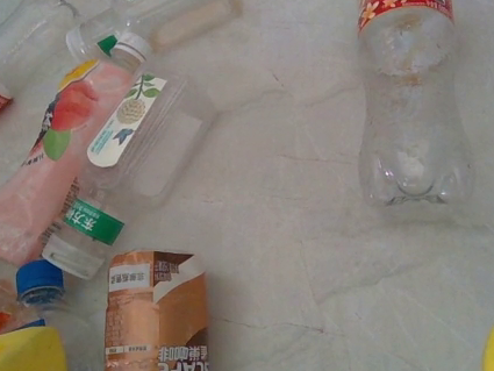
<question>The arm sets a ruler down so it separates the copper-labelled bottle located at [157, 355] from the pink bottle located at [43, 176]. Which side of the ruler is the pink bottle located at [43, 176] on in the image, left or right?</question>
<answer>left</answer>
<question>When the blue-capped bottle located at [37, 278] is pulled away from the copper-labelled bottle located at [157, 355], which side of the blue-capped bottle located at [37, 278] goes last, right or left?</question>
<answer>right</answer>
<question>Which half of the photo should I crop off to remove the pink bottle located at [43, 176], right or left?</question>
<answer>left</answer>
